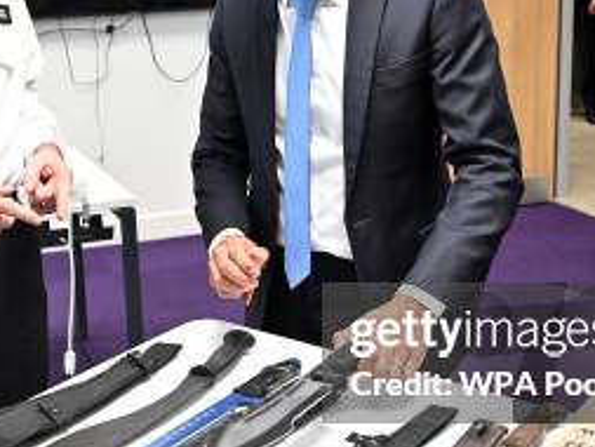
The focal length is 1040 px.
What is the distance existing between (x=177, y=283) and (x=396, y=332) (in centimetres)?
341

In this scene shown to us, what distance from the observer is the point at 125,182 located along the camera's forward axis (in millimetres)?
5277

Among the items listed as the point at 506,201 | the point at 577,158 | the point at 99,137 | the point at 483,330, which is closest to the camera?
the point at 483,330

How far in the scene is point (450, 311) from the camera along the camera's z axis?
1.35 meters

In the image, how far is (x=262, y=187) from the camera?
67.0 inches

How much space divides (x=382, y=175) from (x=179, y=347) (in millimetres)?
405

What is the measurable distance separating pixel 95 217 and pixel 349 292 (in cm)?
188

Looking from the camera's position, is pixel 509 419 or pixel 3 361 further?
pixel 3 361

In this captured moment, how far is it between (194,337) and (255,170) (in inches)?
12.2

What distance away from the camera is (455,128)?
157 cm

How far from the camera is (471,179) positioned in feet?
5.06

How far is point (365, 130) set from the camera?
159 centimetres

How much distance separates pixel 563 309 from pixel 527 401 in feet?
0.58

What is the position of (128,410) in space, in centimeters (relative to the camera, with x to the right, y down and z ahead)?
(-22, 24, 134)

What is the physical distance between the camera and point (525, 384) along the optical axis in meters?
1.24

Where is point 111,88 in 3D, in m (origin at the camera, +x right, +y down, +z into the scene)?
(-0.93, -0.68, 5.12)

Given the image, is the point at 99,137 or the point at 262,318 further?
the point at 99,137

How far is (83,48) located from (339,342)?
3.91 meters

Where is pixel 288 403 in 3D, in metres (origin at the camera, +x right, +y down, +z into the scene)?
(-0.01, 0.23, 1.31)

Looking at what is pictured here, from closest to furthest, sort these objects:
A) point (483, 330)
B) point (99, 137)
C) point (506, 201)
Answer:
point (483, 330), point (506, 201), point (99, 137)

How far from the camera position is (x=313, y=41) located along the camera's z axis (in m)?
1.62

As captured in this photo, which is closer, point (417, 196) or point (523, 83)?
point (417, 196)

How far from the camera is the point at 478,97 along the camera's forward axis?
1558 mm
